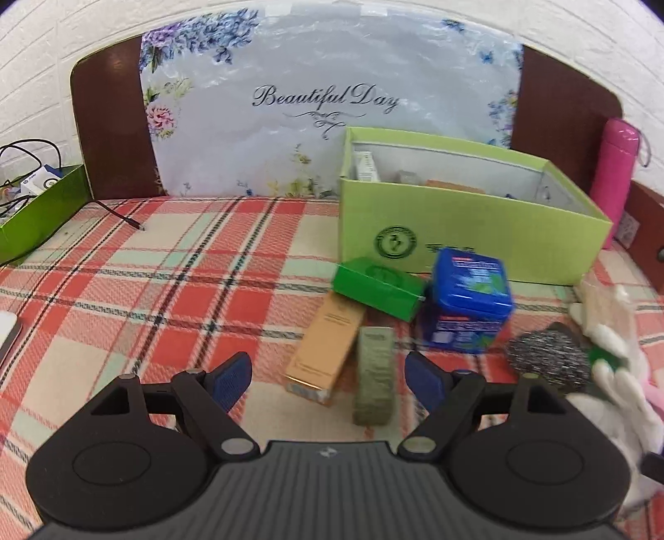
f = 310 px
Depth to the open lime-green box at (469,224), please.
0.232 m
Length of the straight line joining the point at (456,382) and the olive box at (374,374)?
0.081 m
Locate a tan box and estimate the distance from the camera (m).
(327,344), 0.193 m
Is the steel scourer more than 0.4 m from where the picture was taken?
no
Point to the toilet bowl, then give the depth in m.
not in this picture
